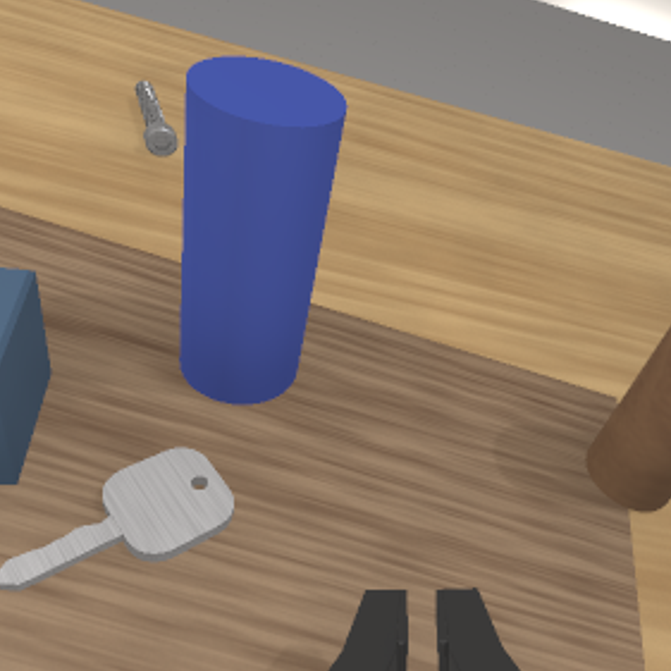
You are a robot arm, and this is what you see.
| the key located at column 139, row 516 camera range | 0.153 metres. |
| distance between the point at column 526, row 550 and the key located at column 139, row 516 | 0.095 metres. |
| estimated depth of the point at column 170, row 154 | 0.281 metres. |
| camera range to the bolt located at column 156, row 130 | 0.272 metres. |
